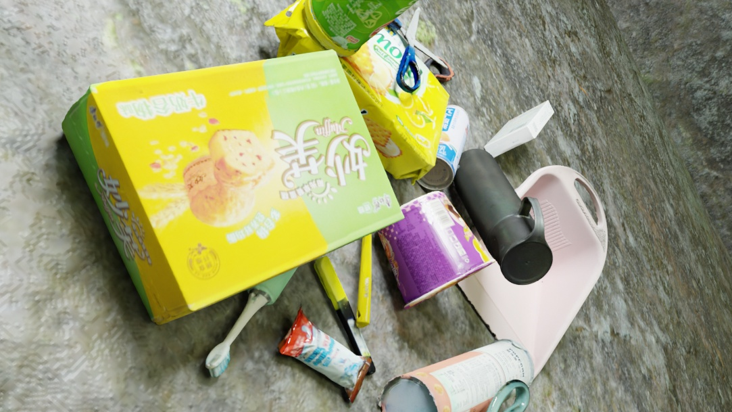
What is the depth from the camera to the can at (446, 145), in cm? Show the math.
Opposite edges: (462, 107), (429, 191)
Real size across the line of sight ≈ 12.0 cm
Apparent size = √((462 - 429)² + (191 - 107)²) = 90 px
Focal length ≈ 620 px
Depth = focal length · real size / apparent size = 620 · 12.0 / 90 = 82.7 cm
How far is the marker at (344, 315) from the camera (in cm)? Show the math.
Opposite edges: (319, 258), (373, 373)
Real size across the line of sight ≈ 12.1 cm
Apparent size = √((373 - 319)² + (373 - 258)²) = 127 px
Depth = focal length · real size / apparent size = 620 · 12.1 / 127 = 59.1 cm
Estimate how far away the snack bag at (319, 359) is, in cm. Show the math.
Opposite edges: (288, 330), (362, 382)
Real size across the line of sight ≈ 7.9 cm
Apparent size = √((362 - 288)² + (382 - 330)²) = 90 px
Depth = focal length · real size / apparent size = 620 · 7.9 / 90 = 54.4 cm
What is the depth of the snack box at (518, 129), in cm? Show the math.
Opposite edges: (484, 149), (553, 111)
Real size across the line of sight ≈ 13.3 cm
Apparent size = √((553 - 484)² + (149 - 111)²) = 79 px
Depth = focal length · real size / apparent size = 620 · 13.3 / 79 = 104.4 cm
